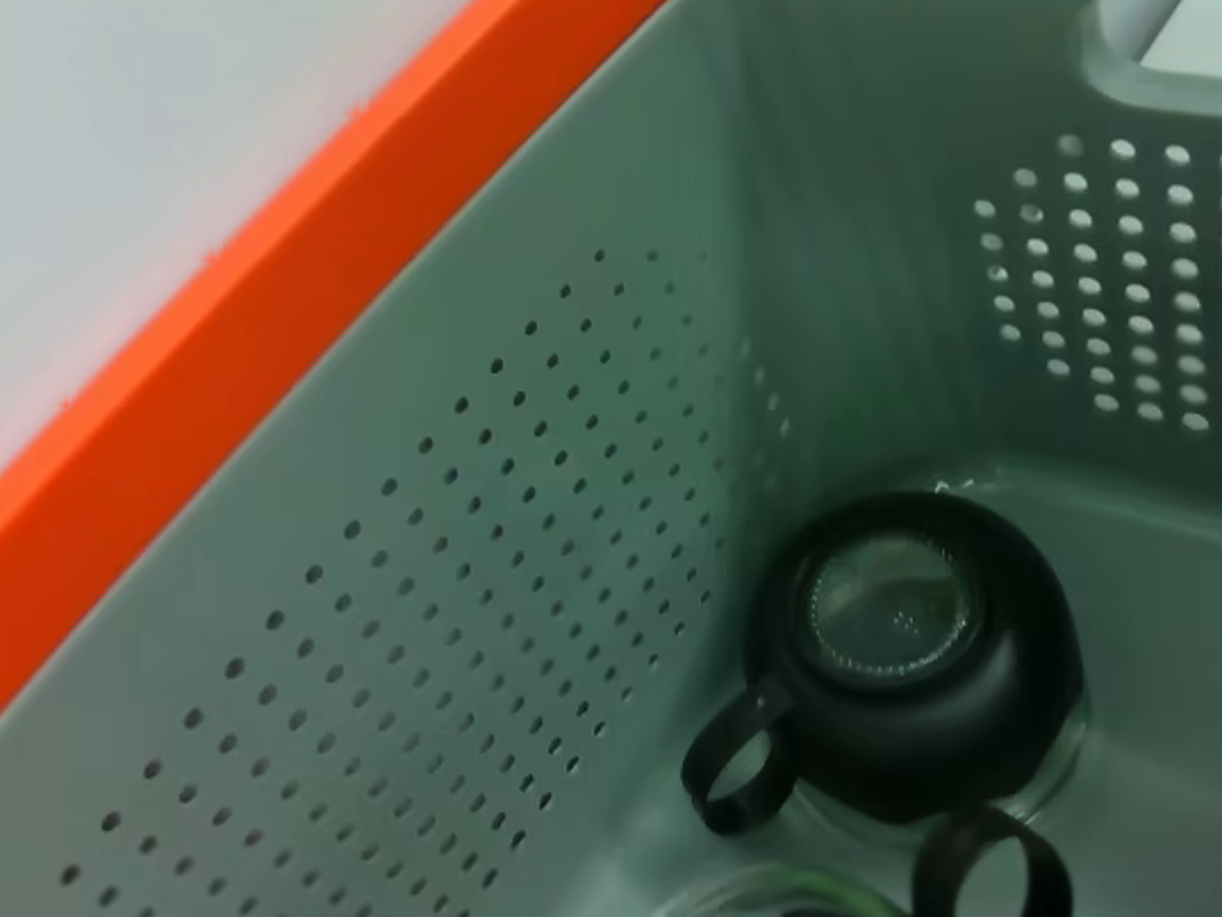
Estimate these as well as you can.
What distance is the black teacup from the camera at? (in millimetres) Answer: about 294 mm
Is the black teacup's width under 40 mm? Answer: no
